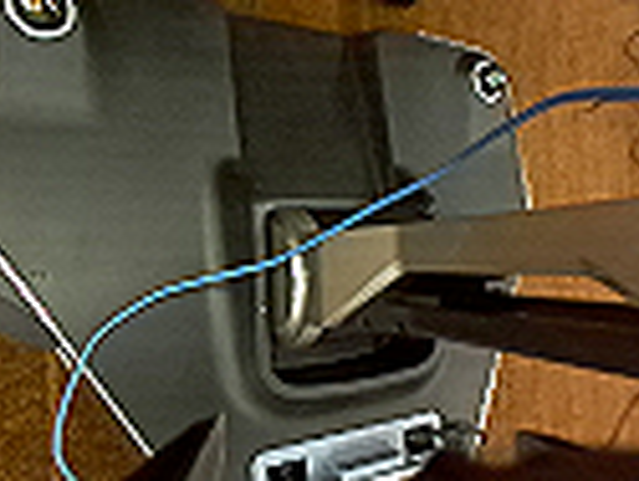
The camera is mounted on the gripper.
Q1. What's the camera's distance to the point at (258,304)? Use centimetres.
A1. Depth: 40.9 centimetres.

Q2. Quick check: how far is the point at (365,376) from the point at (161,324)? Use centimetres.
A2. Somewhere around 20.6 centimetres.

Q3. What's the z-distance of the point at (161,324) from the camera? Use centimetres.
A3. The camera is 39.2 centimetres from the point at (161,324).

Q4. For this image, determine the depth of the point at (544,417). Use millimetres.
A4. Close to 1121 millimetres.

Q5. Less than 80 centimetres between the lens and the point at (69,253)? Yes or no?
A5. yes

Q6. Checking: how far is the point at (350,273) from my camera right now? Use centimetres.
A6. About 34.1 centimetres from the camera.

